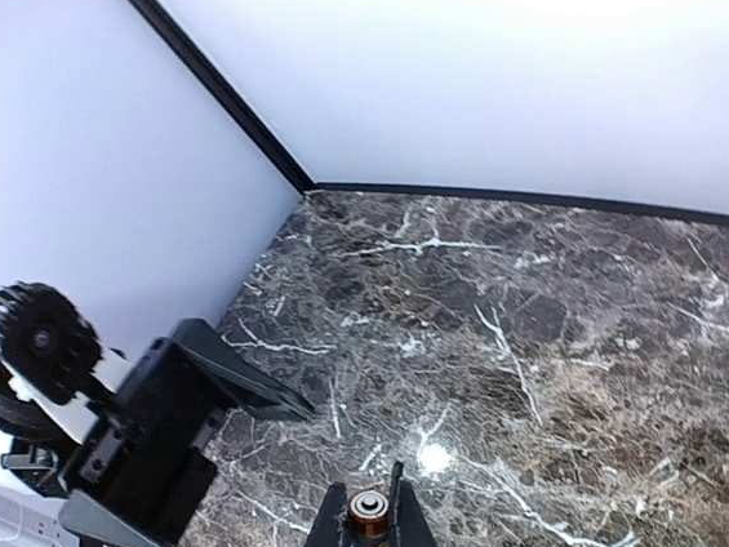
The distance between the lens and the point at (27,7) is 46.8 centimeters.
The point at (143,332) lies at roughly 71.8 centimeters from the camera.
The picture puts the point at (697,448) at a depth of 30.0 centimeters.
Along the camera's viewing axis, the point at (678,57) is 31.2 centimeters out.
